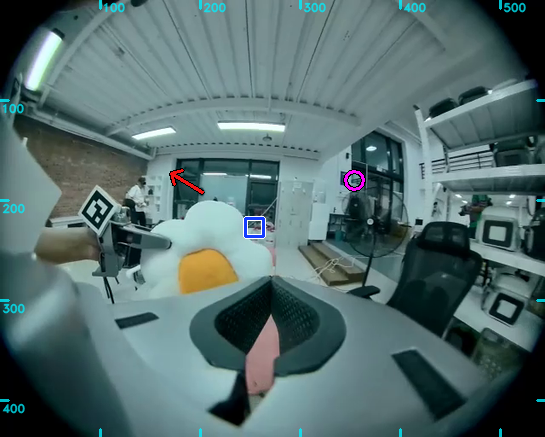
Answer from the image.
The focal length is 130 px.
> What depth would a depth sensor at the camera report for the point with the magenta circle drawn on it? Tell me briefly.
Close to 4.22 meters.
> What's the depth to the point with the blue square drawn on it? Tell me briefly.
3.73 meters or so.
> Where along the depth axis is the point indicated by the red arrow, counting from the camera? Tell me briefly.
It's roughly 3.42 meters from the lens.
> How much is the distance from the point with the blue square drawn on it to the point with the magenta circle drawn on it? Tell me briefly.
They're about 3.95 meters apart.
